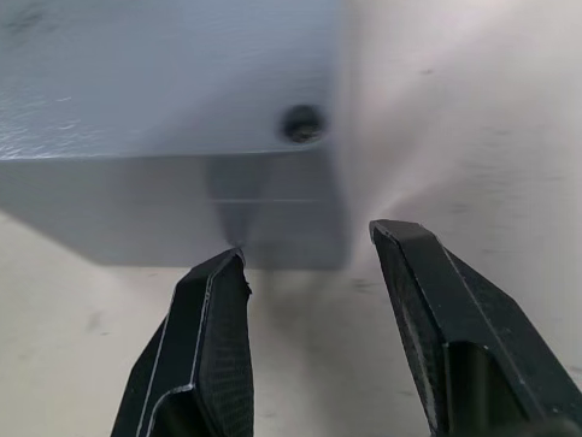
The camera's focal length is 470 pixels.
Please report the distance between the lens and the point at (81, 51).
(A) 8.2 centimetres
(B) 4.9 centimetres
(A)
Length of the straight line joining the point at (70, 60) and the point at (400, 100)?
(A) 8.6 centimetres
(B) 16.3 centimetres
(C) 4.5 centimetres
(A)
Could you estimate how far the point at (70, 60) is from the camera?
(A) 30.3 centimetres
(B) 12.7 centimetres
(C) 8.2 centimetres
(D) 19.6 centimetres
(C)
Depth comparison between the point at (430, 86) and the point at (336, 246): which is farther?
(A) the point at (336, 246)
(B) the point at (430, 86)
(B)
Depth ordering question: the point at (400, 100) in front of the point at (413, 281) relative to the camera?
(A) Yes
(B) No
(B)
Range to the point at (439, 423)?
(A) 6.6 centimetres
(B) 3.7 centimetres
(A)
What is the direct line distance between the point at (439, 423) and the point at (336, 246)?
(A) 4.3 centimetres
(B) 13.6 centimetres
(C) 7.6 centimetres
(A)
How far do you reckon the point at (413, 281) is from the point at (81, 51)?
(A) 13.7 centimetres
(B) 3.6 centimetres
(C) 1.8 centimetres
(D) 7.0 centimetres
(D)
